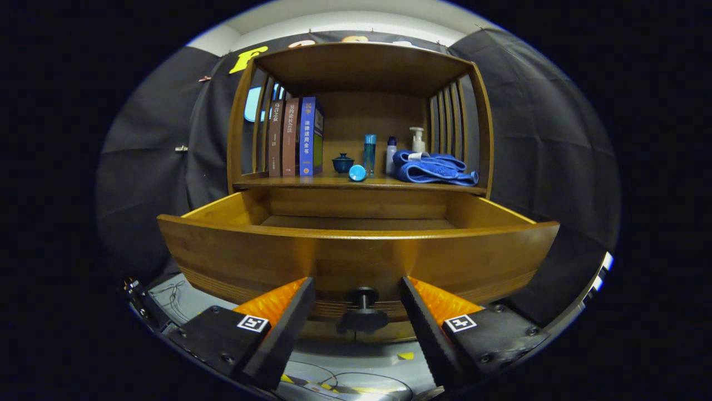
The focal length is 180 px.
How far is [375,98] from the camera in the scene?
569 mm

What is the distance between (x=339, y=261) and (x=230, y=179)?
1.042ft

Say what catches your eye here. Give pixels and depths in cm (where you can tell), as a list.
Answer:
- dark teal lidded cup [342, 162]: 53.4 cm
- pump bottle [417, 139]: 53.0 cm
- tall blue bottle [370, 151]: 53.8 cm
- wooden roof shelf [361, 64]
- countertop [289, 181]: 33.7 cm
- small white bottle [391, 155]

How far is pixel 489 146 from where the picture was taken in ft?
0.932

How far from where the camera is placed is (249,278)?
0.472ft

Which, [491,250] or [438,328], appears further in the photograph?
[491,250]

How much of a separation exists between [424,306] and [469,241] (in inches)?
3.00

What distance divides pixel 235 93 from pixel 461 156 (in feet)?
4.429

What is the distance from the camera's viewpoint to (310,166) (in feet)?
1.603

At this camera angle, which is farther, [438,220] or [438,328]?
[438,220]

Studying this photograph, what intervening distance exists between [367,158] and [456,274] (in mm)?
482

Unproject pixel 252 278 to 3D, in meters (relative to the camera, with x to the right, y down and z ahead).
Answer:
(-0.105, 0.079, 0.144)

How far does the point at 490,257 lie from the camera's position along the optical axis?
139 millimetres

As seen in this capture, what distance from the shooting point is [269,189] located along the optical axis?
428mm

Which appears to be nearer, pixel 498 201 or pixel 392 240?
pixel 392 240

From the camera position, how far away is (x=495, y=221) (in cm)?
25.9

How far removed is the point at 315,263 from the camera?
13.6cm

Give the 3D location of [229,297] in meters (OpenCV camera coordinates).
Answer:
(-0.164, 0.129, 0.157)
